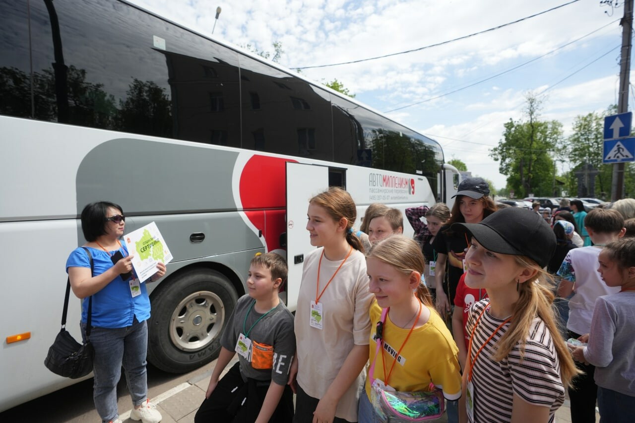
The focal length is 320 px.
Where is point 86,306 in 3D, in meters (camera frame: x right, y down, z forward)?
(-1.69, 0.69, 2.34)

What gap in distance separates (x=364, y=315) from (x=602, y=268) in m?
1.54

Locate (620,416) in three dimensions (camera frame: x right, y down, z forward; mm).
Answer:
(1710, 1157, 1807)

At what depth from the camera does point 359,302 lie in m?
1.74

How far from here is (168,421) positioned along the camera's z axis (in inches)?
108

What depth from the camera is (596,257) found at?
7.82 ft

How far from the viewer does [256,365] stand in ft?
6.47

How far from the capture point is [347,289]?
1.76 metres

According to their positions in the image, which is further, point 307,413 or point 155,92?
point 155,92

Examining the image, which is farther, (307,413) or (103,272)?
(103,272)

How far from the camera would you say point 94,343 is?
2.36 meters

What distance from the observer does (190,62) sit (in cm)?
344

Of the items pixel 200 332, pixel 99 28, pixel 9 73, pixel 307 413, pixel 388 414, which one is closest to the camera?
pixel 388 414

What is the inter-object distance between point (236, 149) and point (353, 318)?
2.78 m

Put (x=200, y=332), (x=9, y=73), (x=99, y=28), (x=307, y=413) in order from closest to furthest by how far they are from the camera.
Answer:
(x=307, y=413) → (x=9, y=73) → (x=99, y=28) → (x=200, y=332)

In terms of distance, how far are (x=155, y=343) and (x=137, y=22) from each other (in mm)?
3140

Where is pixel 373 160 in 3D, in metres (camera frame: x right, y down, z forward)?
(1.16, -1.05, 6.64)

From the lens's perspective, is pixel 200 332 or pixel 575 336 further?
pixel 200 332

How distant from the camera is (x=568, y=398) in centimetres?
294

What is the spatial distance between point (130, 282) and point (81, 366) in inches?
24.6

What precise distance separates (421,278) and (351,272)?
0.39m

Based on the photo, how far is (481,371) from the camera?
135cm

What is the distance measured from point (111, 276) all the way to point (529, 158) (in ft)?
167
